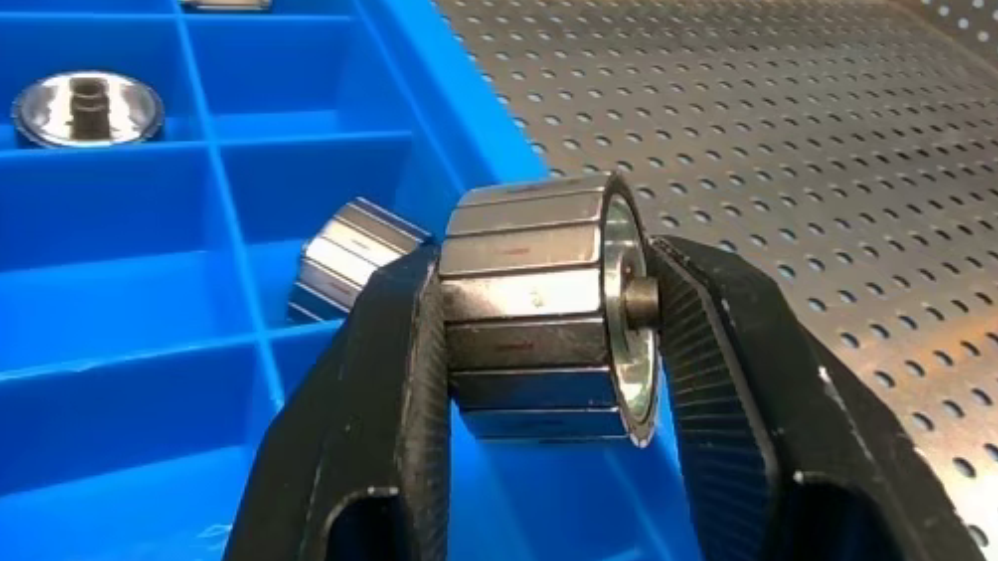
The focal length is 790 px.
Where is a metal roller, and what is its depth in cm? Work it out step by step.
Pixel: (547, 291)
Endpoints: (536, 183), (565, 438)
Apparent size = sqrt((565 - 536)^2 + (438 - 183)^2) = 257 px
Real size ≈ 3.3 cm
Distance from the camera = focal length * real size / apparent size = 790 * 3.3 / 257 = 10.1 cm
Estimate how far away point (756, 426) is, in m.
0.07
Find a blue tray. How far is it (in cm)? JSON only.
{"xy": [48, 440], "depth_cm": 14.3}
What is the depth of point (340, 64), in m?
0.26
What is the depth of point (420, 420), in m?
0.07
